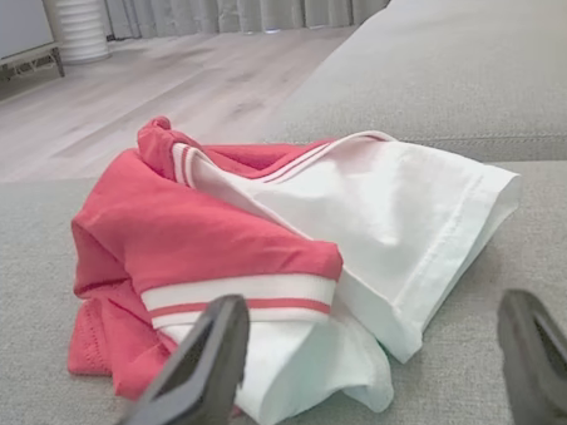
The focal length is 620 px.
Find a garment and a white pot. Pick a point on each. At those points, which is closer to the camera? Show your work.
Garment: pixel (198, 204), depth ~ 25.1 cm
White pot: pixel (82, 14), depth ~ 326.3 cm
Depths: 25.1 < 326.3
Answer: garment
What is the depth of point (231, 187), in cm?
25.5
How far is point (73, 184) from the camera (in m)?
0.510
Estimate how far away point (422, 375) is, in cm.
25.6
